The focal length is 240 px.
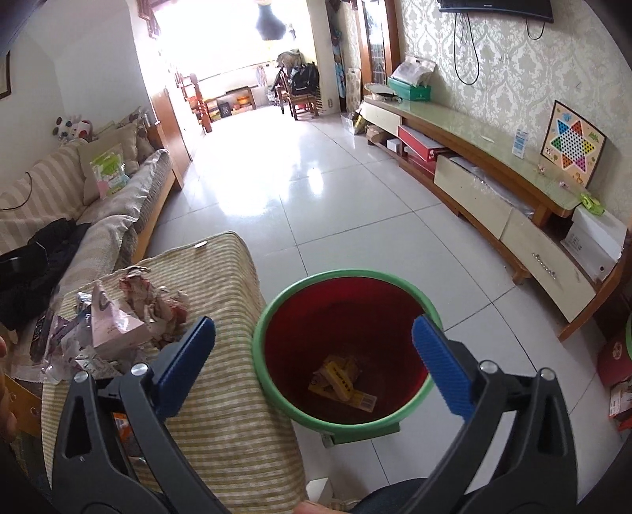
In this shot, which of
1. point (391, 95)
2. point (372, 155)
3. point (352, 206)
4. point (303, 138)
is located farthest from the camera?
point (303, 138)

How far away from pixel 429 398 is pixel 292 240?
827 millimetres

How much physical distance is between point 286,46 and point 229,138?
1.818 m

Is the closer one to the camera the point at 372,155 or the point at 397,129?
the point at 397,129

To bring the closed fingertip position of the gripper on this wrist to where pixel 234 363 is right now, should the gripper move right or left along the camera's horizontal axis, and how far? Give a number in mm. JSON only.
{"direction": "left", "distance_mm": 96}

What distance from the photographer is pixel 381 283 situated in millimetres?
357

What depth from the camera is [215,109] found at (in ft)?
11.674

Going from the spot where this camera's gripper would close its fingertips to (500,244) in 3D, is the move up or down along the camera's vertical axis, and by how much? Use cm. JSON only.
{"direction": "up", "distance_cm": 5.3}

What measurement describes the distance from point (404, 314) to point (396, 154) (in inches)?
52.55

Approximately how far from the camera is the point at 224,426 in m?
0.200

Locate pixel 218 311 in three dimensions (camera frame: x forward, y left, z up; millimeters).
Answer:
(312, 133, -88)

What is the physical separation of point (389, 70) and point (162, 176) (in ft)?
6.054

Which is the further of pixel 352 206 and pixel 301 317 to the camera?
pixel 352 206

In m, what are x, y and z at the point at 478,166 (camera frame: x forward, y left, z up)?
(0.790, -0.674, 0.335)

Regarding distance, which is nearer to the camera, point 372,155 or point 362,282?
point 362,282

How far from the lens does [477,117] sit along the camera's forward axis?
101.7 cm

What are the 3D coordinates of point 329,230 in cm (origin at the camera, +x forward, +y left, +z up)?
(109.5, -6.8, 8.0)

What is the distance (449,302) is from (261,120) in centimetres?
312.1

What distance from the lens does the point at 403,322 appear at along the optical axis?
35.0 centimetres

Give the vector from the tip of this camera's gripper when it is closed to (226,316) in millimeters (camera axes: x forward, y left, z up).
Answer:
(176, 119, -56)

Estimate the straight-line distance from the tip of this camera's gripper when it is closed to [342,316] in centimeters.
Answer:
31.0

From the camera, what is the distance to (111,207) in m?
0.860

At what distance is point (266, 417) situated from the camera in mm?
215

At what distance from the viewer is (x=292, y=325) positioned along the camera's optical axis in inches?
14.62

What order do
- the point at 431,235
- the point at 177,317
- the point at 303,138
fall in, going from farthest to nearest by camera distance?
the point at 303,138 → the point at 431,235 → the point at 177,317

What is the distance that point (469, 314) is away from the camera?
2.258 feet

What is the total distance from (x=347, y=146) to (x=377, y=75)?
79.9 cm
